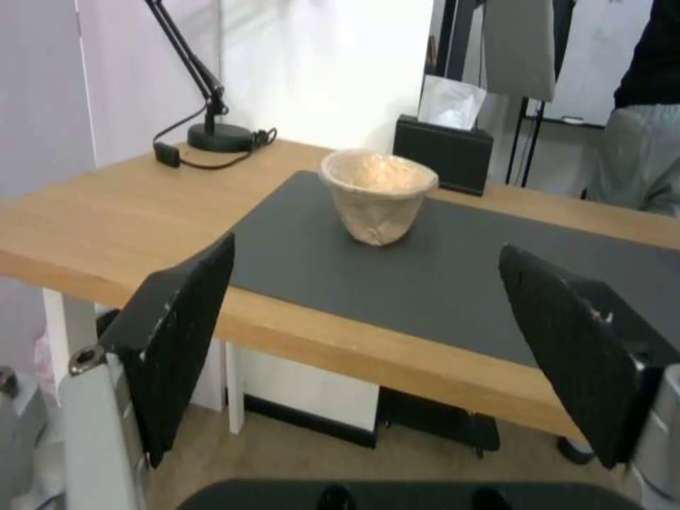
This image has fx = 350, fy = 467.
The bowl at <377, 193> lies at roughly 38.6 centimeters from the camera.
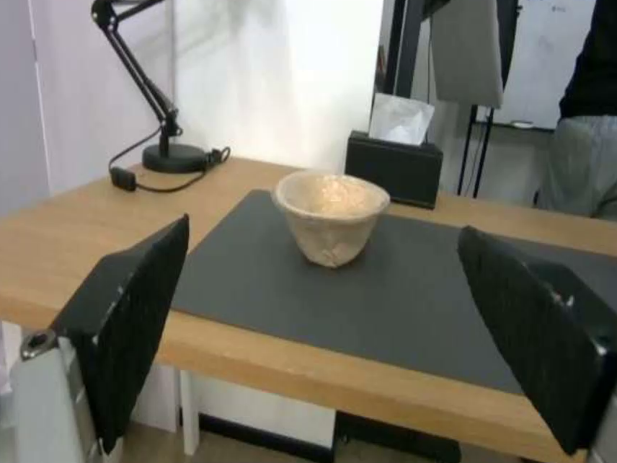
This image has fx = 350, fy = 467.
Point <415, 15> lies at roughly 93.5 centimeters from the camera.
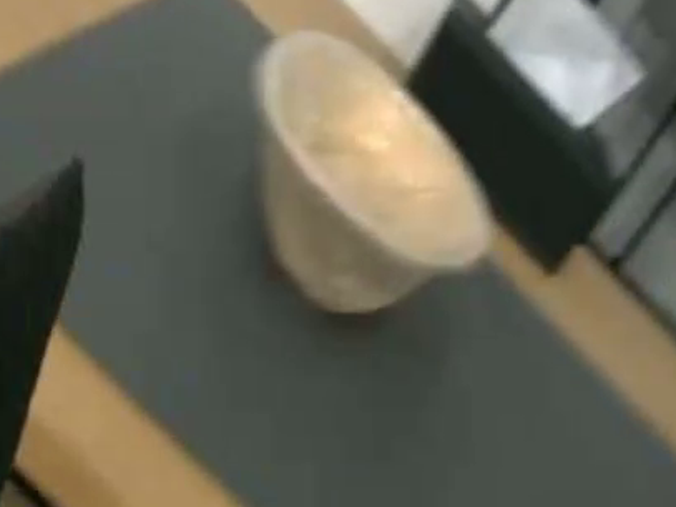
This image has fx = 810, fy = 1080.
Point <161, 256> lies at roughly 40.6 centimeters from the camera.
